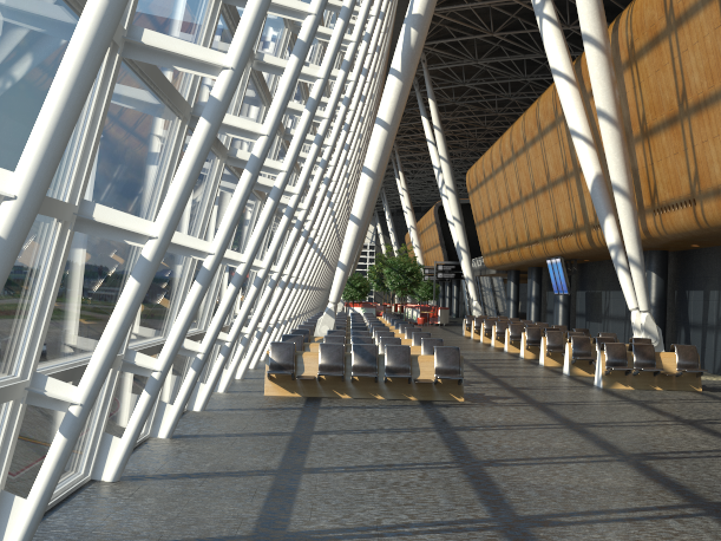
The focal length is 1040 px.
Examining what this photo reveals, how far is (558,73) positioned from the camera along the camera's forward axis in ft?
88.6

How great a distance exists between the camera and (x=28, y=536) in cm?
630

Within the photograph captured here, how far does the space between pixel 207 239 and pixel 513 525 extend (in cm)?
605

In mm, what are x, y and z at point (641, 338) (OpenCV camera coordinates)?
(6235, 1522, 23434)

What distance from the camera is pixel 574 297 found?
40631 mm

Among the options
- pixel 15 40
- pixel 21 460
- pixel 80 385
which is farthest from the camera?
pixel 21 460

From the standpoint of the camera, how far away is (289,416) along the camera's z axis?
14139 millimetres

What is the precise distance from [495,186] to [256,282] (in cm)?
3150

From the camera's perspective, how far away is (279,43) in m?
14.1

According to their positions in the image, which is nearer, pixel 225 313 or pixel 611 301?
pixel 225 313

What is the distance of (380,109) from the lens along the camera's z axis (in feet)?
78.2

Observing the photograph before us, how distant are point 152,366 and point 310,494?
5.86ft

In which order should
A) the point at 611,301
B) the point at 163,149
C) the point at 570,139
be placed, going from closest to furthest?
the point at 163,149
the point at 570,139
the point at 611,301

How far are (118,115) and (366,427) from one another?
7.16 meters

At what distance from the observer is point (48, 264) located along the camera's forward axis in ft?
20.8

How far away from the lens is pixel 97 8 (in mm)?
3646

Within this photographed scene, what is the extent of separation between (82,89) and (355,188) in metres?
35.2

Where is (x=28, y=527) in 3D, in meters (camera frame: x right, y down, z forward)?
(-2.05, 1.59, 6.29)

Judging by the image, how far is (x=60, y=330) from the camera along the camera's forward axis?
23.1 ft

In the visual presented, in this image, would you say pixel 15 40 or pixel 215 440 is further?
pixel 215 440

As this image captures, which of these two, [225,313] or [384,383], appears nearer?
[225,313]

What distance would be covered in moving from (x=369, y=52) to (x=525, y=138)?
674 inches

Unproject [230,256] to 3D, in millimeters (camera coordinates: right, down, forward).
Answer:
(-1478, -152, 11790)
